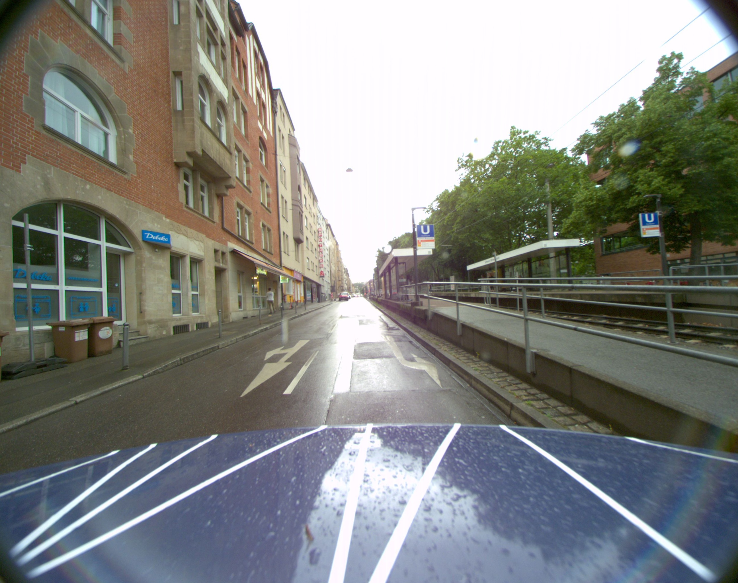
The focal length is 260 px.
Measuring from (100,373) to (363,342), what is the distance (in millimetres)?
6283

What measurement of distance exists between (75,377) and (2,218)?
3306mm

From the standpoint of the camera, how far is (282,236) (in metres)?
23.5

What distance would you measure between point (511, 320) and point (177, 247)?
1154cm

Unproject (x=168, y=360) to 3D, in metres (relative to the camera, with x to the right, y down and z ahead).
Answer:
(-4.85, 1.59, 6.23)

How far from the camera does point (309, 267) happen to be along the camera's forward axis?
111ft

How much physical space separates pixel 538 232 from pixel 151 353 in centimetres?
3034

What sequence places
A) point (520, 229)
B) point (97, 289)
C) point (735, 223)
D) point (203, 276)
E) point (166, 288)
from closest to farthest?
point (97, 289) → point (166, 288) → point (203, 276) → point (735, 223) → point (520, 229)

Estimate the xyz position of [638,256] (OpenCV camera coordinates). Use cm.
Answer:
(2705, -381, 2613)

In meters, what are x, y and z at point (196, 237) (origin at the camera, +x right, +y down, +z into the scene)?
(-7.31, -2.38, 10.91)

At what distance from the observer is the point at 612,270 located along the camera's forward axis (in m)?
28.9

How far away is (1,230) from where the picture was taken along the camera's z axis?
4904 millimetres

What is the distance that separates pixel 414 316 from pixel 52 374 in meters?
9.43

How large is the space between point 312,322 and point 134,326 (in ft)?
27.2

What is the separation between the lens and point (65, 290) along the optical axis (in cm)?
620

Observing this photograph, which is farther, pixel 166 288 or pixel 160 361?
pixel 166 288

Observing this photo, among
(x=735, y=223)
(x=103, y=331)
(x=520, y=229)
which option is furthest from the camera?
(x=520, y=229)

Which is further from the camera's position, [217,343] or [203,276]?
[203,276]

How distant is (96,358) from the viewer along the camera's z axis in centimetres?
606

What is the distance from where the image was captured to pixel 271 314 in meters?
18.7

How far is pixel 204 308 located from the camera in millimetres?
11190

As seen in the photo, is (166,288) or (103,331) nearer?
(103,331)

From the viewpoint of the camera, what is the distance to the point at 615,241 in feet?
93.9
